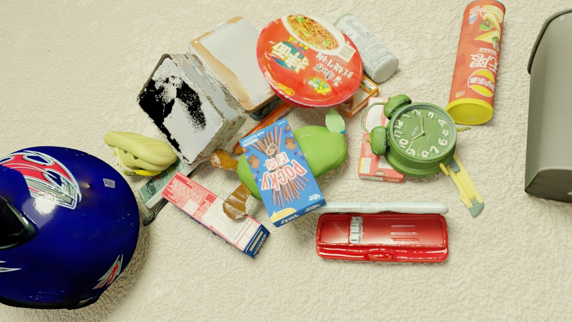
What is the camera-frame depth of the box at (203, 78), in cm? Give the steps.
Edges: (148, 116), (258, 32)
Physical size across the line of sight ≈ 25.6 cm
Size in the image = sqrt((258 - 148)^2 + (116 - 32)^2) = 138 px
Focal length ≈ 410 px
Distance = focal length * physical size / size in the image = 410 * 25.6 / 138 = 76.1 cm
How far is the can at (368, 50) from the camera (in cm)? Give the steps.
Edges: (336, 20), (392, 75)
Physical size across the line of sight ≈ 14.9 cm
Size in the image = sqrt((392 - 336)^2 + (75 - 20)^2) = 78 px
Distance = focal length * physical size / size in the image = 410 * 14.9 / 78 = 78.3 cm
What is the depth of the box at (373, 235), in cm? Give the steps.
Edges: (315, 232), (447, 231)
Physical size across the line of sight ≈ 19.7 cm
Size in the image = sqrt((447 - 315)^2 + (232 - 231)^2) = 132 px
Distance = focal length * physical size / size in the image = 410 * 19.7 / 132 = 61.2 cm
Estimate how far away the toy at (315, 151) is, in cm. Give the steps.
Edges: (213, 166), (342, 118)
Physical size across the line of sight ≈ 23.8 cm
Size in the image = sqrt((342 - 213)^2 + (166 - 118)^2) = 138 px
Distance = focal length * physical size / size in the image = 410 * 23.8 / 138 = 70.7 cm
